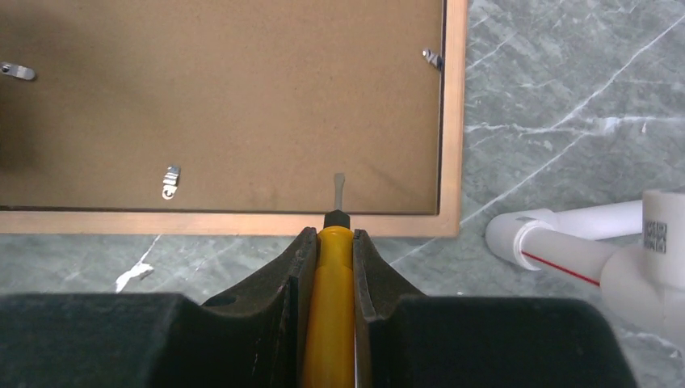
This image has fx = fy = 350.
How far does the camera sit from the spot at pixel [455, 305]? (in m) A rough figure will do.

0.03 meters

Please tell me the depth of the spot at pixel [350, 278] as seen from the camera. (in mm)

121 millimeters

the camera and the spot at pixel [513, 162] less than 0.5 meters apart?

Yes

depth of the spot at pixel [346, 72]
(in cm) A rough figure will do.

25 centimeters

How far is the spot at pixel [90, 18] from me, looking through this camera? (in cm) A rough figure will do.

23 centimeters

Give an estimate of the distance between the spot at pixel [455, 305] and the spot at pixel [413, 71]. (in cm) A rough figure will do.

25 centimeters

